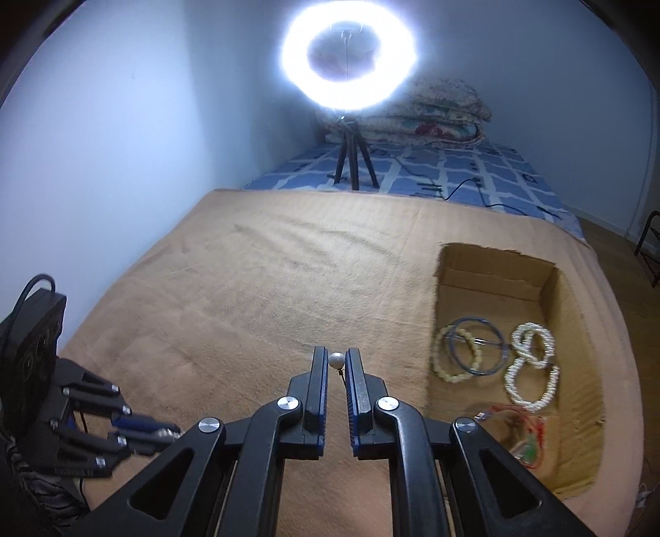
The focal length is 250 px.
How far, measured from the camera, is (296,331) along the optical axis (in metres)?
0.287

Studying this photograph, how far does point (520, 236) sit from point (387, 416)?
46.2cm

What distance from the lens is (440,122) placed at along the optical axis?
801 millimetres

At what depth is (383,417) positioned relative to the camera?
0.073 m

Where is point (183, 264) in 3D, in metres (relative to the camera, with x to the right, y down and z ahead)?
(-0.277, -0.043, 0.421)

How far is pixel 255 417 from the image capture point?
0.069 m

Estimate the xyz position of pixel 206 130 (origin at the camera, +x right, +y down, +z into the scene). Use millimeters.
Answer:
(-351, -445, 557)

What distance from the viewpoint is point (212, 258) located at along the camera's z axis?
0.423 meters

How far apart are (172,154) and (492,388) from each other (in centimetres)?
76.9

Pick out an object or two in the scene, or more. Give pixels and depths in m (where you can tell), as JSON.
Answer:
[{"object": "black tripod", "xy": [353, 151], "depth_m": 0.506}, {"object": "thin pin", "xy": [335, 360], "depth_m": 0.117}, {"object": "figure eight", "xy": [532, 364], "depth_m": 0.195}, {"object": "dark blue wire hoop", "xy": [479, 345]}]

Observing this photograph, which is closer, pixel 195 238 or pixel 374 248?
pixel 374 248

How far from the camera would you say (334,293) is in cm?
32.3

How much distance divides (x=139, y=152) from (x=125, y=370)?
1.574ft

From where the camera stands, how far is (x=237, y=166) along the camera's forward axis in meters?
0.710

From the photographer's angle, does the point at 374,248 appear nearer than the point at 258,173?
Yes

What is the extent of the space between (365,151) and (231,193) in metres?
0.374

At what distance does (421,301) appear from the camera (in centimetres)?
29.7

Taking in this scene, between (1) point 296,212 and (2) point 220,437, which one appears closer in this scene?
(2) point 220,437
